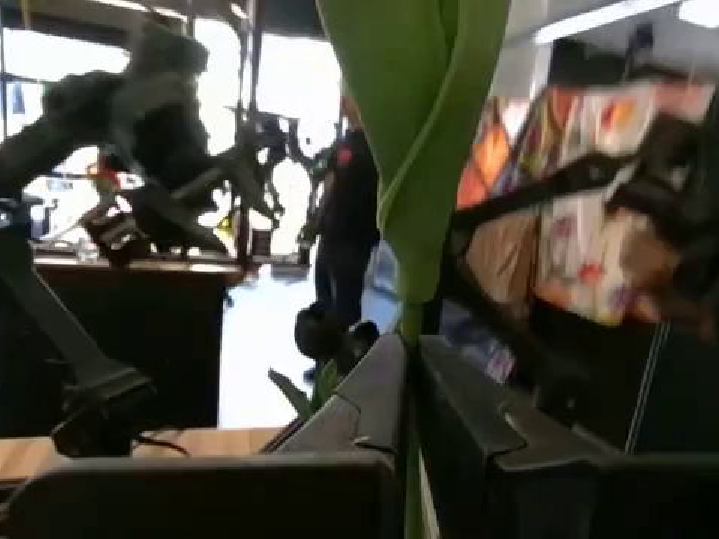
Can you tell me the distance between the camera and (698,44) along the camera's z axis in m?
3.66

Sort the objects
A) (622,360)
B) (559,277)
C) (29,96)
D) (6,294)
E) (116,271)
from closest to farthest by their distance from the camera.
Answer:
(6,294) → (116,271) → (622,360) → (559,277) → (29,96)

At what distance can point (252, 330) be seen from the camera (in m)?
3.51

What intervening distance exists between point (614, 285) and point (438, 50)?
2385 millimetres

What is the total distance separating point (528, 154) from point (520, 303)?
833 mm

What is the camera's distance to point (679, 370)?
6.774 feet

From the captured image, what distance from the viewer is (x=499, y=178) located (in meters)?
2.91

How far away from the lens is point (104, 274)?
1.56 metres

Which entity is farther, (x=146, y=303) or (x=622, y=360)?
(x=622, y=360)

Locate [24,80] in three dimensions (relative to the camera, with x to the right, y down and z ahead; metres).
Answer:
(-2.542, -1.439, 3.693)

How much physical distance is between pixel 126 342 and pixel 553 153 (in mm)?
2192

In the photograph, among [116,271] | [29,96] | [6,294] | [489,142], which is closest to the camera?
[6,294]

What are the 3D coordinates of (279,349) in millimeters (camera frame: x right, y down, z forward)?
(-527, 530, 3208)

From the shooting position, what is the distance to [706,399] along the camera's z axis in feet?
6.45

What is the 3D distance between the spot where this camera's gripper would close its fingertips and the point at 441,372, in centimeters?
2.6

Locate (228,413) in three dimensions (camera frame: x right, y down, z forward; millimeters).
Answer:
(-635, 702, 2352)

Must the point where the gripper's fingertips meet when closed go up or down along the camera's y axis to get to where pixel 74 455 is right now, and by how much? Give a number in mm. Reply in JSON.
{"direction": "down", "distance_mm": 181}

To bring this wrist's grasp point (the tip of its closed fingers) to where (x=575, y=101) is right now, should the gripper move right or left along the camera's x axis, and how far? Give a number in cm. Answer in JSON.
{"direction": "right", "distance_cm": 109.1}

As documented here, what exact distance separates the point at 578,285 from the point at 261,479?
2.57m

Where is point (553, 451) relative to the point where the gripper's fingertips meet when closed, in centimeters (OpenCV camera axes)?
(1.2, 0.2, -5.2)

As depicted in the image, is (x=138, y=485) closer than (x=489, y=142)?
Yes

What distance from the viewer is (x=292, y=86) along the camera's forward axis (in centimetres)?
437.6

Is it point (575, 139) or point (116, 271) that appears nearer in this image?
point (116, 271)

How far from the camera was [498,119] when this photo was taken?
9.799 feet

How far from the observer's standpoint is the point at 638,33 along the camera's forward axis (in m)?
3.96

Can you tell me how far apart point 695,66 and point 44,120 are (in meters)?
4.57

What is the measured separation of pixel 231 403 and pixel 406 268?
253.3 centimetres
